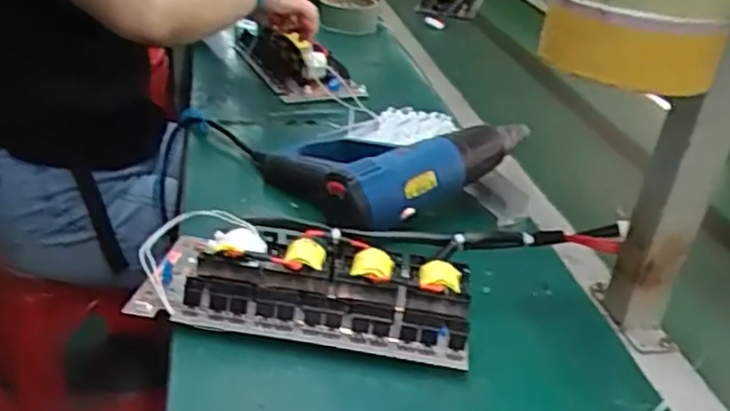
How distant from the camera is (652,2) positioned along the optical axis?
455 millimetres

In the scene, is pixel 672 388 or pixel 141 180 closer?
pixel 672 388

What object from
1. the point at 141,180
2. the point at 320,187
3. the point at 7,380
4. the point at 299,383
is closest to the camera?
the point at 299,383

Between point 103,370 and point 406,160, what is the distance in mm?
1114

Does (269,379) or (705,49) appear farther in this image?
(269,379)

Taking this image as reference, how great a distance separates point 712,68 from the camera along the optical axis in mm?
471

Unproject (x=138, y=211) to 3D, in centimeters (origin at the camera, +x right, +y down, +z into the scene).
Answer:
(-33.2, 0.8, 102.3)

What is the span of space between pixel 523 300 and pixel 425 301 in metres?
0.114

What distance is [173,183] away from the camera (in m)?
1.093

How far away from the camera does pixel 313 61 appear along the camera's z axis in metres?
1.008

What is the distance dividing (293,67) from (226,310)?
1.797 ft

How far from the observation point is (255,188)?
768 mm

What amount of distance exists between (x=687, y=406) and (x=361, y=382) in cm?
26.1

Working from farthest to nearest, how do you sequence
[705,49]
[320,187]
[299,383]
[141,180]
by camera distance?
[141,180]
[320,187]
[299,383]
[705,49]

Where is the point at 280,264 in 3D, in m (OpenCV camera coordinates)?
(-0.070, 0.050, 0.584)

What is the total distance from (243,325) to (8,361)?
75.5 cm

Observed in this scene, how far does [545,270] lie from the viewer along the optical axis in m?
0.686

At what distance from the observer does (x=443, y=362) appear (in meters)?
0.558

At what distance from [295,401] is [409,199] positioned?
0.259 meters

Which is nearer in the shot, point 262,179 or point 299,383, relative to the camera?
point 299,383

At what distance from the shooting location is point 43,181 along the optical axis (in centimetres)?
95.8

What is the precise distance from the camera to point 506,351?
0.606 meters

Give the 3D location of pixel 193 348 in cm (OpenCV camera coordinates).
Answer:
(-13.7, 11.4, 56.0)
